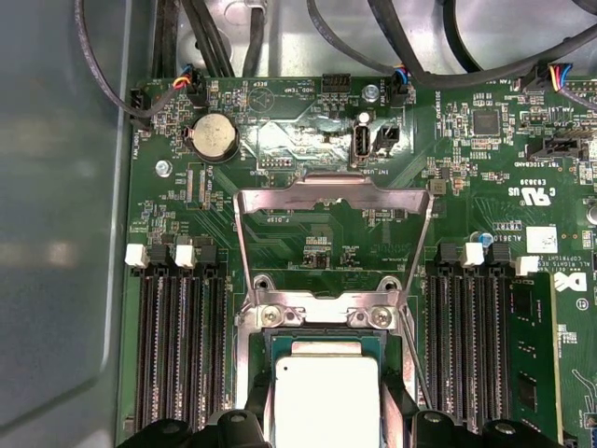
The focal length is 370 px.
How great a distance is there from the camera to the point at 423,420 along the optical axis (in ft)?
0.331

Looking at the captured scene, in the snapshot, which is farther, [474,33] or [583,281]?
[474,33]

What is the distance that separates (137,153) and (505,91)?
17.2 centimetres

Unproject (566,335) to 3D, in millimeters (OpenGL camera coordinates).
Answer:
(115, -45, -156)

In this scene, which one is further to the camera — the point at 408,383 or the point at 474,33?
the point at 474,33

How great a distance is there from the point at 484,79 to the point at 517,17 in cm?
5.5

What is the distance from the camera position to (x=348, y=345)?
0.151m

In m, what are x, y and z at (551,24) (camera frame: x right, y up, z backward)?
(0.128, 0.103, -0.183)

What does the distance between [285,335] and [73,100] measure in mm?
122

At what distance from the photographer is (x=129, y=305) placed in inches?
6.37

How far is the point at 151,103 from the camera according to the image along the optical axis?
17.3cm

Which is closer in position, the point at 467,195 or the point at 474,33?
the point at 467,195

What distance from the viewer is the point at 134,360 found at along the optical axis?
160mm

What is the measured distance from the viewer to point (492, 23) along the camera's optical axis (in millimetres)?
185

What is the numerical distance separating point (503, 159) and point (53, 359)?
196mm

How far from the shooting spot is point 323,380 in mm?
146

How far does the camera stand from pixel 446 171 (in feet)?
0.536

